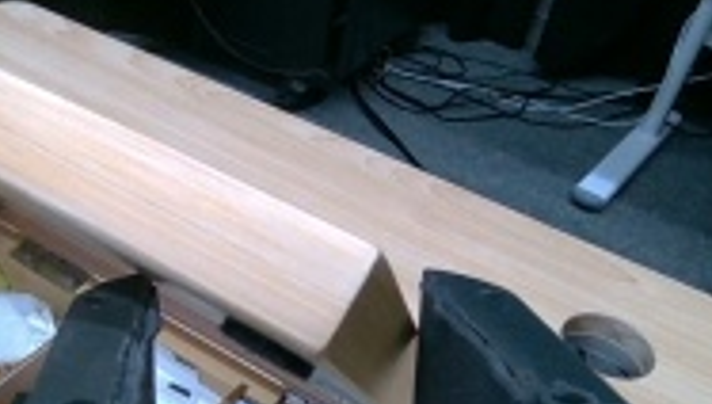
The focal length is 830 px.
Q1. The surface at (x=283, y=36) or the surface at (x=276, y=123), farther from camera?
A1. From the camera's viewpoint, the farther of the surface at (x=283, y=36) and the surface at (x=276, y=123) is the surface at (x=283, y=36).

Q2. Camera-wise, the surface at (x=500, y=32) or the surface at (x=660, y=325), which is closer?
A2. Depth-wise, of the surface at (x=500, y=32) and the surface at (x=660, y=325), the nearer is the surface at (x=660, y=325).

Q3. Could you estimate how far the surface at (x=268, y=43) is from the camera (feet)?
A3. The surface at (x=268, y=43) lies at roughly 6.5 feet from the camera.

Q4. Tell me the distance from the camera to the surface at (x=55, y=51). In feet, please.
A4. From the viewpoint of this photo, the surface at (x=55, y=51) is 2.1 feet away.

